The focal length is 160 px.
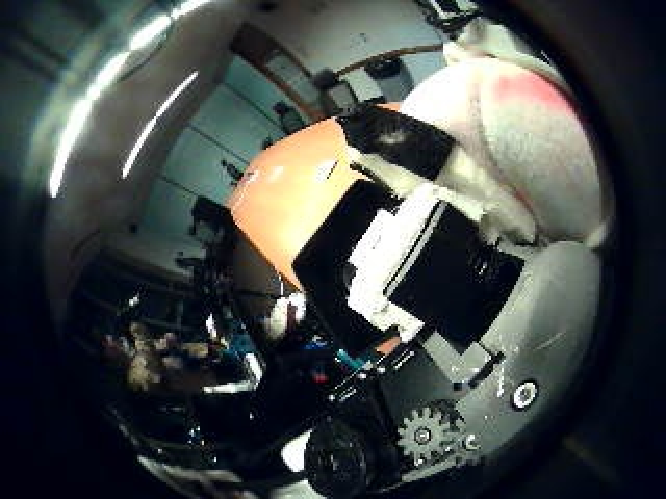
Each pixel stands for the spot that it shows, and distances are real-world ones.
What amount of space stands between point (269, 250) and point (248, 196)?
1.324 meters

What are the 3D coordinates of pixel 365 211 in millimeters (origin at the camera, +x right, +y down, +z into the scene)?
(102, -97, 429)

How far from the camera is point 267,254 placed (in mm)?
1075

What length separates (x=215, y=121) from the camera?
3.377 metres

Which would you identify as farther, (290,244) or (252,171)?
(252,171)

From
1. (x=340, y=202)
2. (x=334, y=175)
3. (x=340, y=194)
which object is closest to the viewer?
(x=340, y=202)

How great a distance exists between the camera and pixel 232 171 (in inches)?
172.56

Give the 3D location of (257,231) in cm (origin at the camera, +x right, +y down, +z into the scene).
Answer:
(-64.7, -12.1, 132.9)

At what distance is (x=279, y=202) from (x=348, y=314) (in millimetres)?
1116

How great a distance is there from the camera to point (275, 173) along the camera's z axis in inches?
63.48

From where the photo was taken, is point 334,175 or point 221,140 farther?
point 221,140

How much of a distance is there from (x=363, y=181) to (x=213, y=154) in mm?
5990

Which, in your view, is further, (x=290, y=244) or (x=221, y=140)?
(x=221, y=140)

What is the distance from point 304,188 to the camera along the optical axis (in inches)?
42.43

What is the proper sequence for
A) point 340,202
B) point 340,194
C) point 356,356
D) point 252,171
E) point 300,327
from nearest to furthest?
point 356,356 → point 340,202 → point 340,194 → point 300,327 → point 252,171

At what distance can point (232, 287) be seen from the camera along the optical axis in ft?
3.743

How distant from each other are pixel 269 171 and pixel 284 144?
1.806 feet

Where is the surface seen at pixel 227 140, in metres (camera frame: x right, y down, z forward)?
(-3.371, -3.504, 3.990)

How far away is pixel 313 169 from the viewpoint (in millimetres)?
1115

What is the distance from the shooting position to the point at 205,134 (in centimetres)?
337.3

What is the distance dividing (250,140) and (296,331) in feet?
19.833

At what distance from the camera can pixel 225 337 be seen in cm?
86.3

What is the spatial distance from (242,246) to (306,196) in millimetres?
3257
